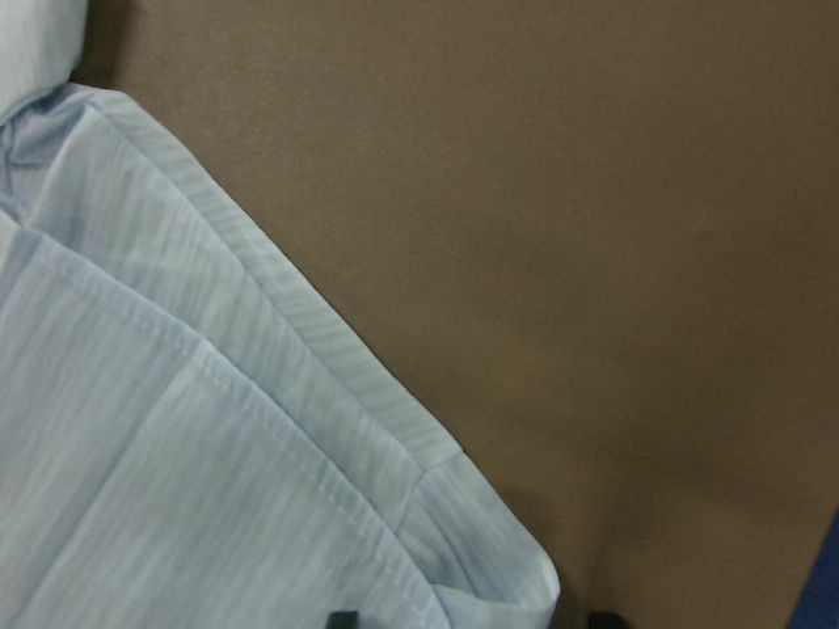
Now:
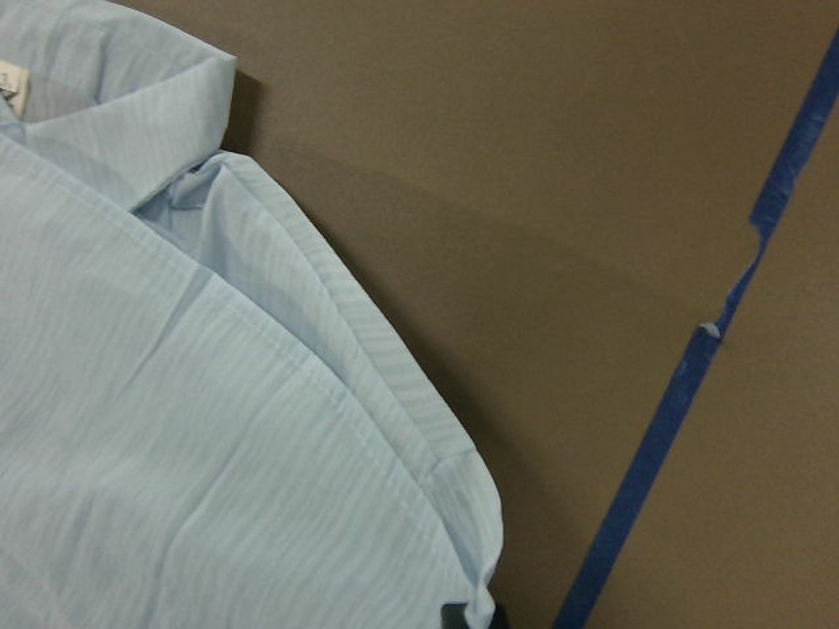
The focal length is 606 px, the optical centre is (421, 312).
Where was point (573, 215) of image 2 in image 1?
[708, 150]
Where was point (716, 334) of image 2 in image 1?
out of view
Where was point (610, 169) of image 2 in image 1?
[760, 82]
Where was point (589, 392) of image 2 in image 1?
[745, 414]
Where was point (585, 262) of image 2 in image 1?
[729, 218]
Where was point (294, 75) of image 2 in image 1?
out of view
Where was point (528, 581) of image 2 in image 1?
out of view
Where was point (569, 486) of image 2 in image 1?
[720, 562]
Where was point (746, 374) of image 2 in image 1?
out of view
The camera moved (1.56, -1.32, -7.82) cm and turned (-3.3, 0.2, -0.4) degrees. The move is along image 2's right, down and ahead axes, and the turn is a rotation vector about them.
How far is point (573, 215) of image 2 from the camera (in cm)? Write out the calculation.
In image 1: (708, 150)
Lens distortion: small
Without the rotation = (708, 150) rotated by (3.3, -0.2, 0.4) degrees = (712, 114)
Parallax in x = 712 − 573 = 139 px
Pixels from centre = 712 − 421 = 291 px
Depth = (focal length × move right − pixels from centre × move ahead) ÷ parallax = (606 × 1.56 − 291 × (-7.82)) ÷ 139 = (945.36 − (-2275.62)) ÷ 139 = 3220.98 ÷ 139 = 23.2 cm
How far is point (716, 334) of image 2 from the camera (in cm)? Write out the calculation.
In image 1: out of view, so can't triangulate
Depth by eye ≈ 22.1 cm
